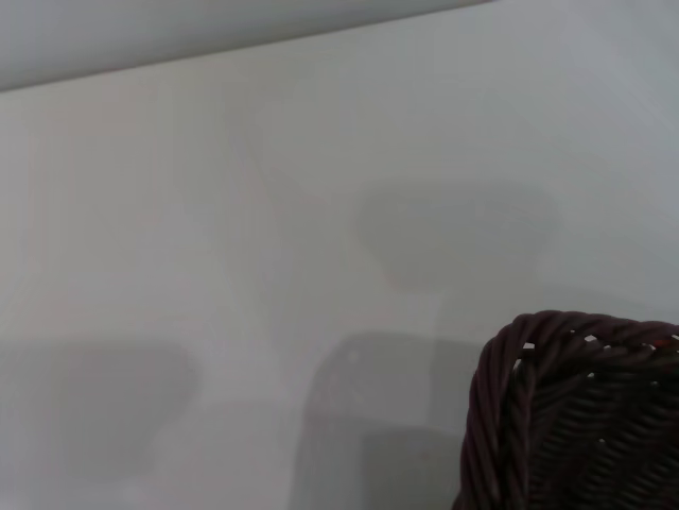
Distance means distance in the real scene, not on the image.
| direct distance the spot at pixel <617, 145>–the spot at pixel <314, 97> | 17 cm |
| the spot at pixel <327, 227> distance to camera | 31 cm |
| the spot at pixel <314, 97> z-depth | 35 cm |
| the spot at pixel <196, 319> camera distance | 28 cm |
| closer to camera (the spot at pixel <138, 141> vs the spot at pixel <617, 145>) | the spot at pixel <138, 141> |
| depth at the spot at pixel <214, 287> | 29 cm |
